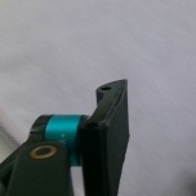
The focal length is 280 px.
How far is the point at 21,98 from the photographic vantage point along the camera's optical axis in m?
0.174

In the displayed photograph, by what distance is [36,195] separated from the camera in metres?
0.056

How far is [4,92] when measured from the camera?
17.4cm

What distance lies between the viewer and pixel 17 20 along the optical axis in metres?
0.221

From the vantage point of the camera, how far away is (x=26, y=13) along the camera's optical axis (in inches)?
8.90

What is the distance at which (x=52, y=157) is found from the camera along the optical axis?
0.067m

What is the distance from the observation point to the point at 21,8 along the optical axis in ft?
0.755

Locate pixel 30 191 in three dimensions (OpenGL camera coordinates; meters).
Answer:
(-0.012, -0.017, -0.057)

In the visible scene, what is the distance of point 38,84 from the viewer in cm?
16.9
